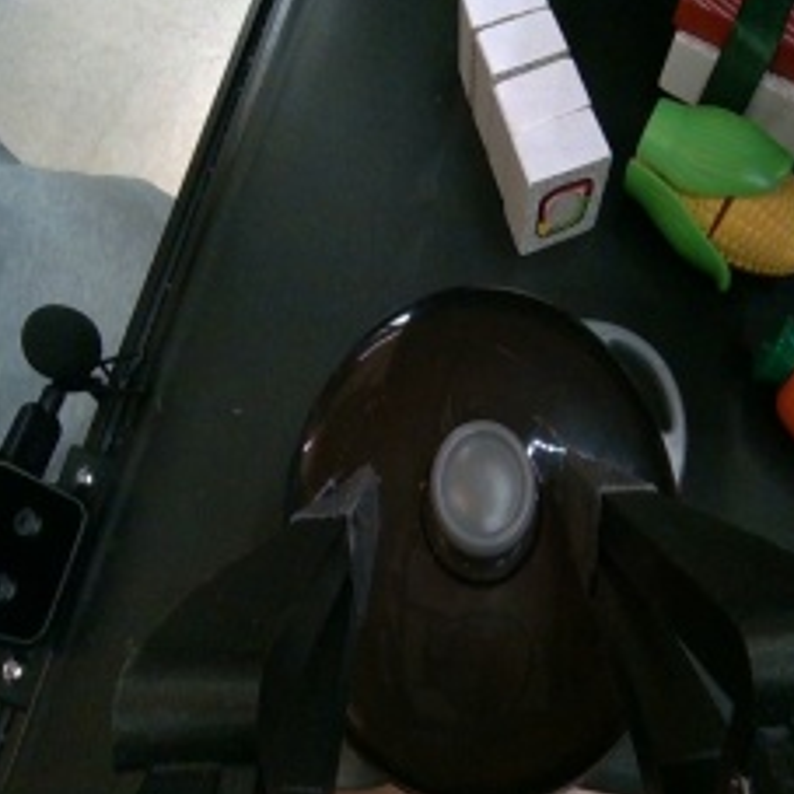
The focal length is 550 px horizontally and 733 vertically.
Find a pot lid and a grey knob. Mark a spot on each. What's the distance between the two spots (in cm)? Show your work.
Pot lid: at (480, 522), depth: about 16.0 cm
Grey knob: at (480, 494), depth: about 16.2 cm
Difference across the image: about 0.6 cm
Depth difference = 16.2 - 16.0 = 0.2 cm
Straight-line distance = sqrt(difference across the image^2 + depth difference^2) = sqrt(0.6^2 + 0.2^2) = 0.6 cm
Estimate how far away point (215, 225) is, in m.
0.307
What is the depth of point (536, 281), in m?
0.290
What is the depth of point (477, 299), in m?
0.203
